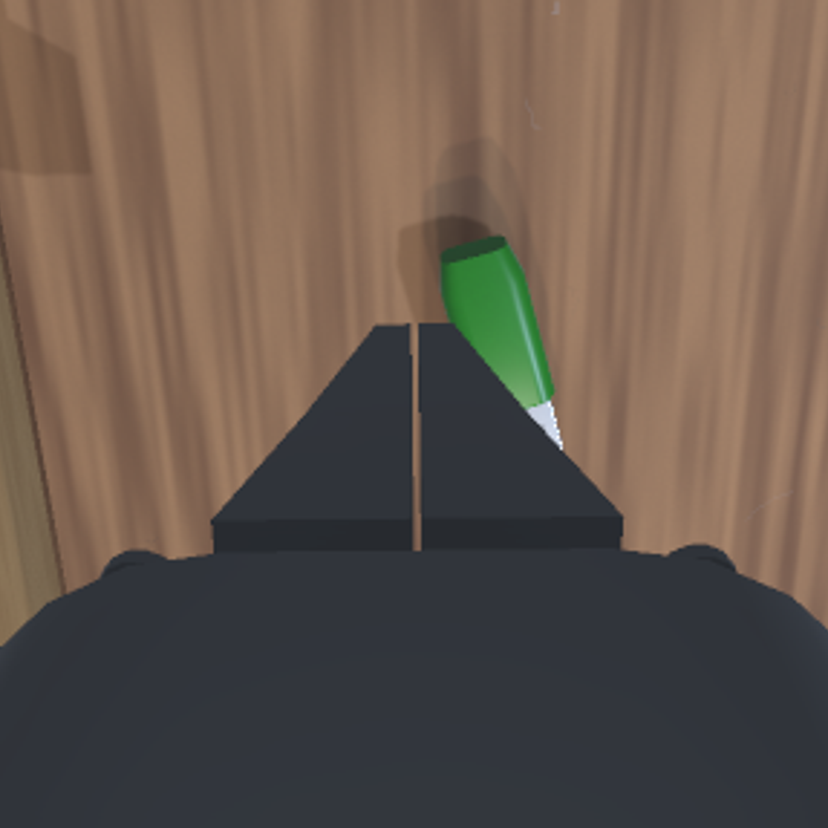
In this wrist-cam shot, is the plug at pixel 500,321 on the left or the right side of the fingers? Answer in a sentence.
To reach the plug at pixel 500,321, the hand has to go right.

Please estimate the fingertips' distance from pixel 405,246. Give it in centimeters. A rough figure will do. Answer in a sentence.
Pixel 405,246 lies roughly 5 centimeters from the fingertips.

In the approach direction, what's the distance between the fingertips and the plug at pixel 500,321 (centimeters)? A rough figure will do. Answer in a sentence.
Along where the gripper points, the separation between its tips and the plug at pixel 500,321 is 4 centimeters.

